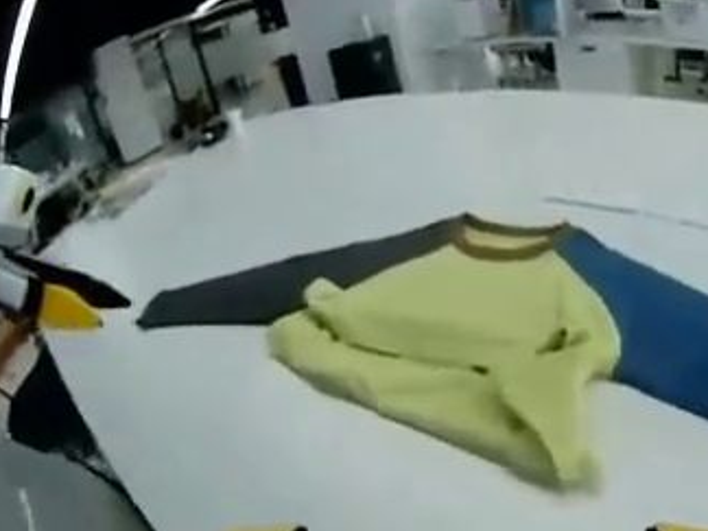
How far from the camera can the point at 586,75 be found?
6.745ft

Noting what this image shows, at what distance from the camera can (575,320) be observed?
14.01 inches

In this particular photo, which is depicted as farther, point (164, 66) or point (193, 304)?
point (164, 66)

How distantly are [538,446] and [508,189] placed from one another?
0.427 m

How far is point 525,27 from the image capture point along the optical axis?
2223 mm

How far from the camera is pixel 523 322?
1.238ft

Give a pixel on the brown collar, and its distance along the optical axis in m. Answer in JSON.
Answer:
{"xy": [510, 237], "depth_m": 0.497}

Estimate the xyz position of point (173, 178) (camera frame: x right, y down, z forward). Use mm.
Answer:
(-600, -293, 1427)

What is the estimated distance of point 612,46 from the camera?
1.891 m

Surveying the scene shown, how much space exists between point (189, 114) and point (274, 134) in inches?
210.29

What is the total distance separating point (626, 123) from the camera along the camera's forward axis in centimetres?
74.1

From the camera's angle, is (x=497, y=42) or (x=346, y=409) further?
(x=497, y=42)

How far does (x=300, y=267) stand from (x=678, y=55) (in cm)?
483.1

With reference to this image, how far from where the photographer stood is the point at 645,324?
0.325 m

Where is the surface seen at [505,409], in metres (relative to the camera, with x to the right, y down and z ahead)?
(0.105, 0.101, 0.301)

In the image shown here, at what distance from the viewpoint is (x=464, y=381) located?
1.126 feet

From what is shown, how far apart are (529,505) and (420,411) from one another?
113 mm

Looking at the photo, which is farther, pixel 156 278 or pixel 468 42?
pixel 468 42
